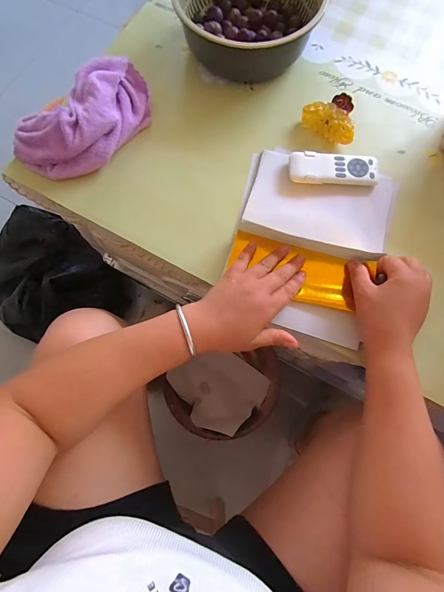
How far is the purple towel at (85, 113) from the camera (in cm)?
44.4
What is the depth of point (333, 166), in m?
0.438
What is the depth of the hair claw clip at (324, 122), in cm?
46.6
